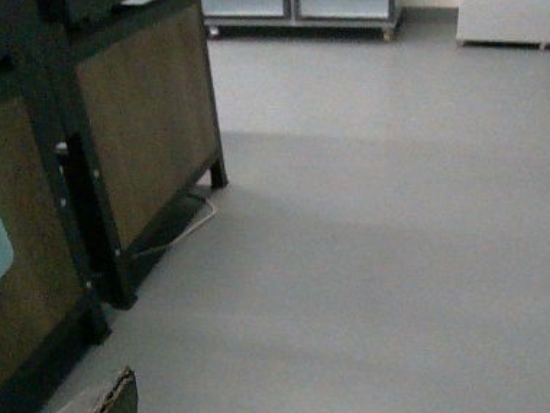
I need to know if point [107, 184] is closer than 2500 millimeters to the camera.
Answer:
Yes.
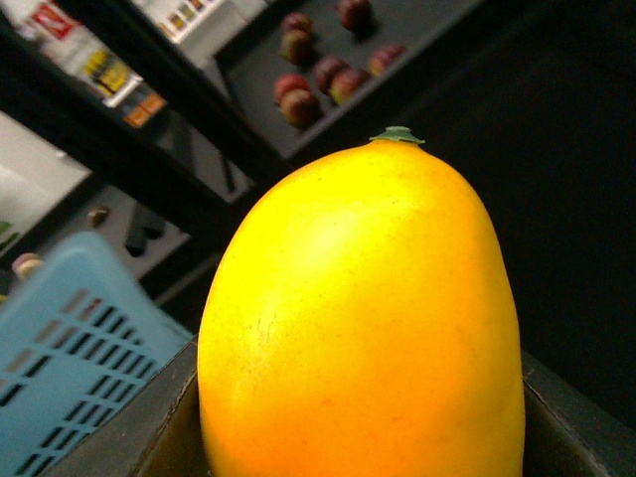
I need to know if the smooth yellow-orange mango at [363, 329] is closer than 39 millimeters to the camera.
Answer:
No.
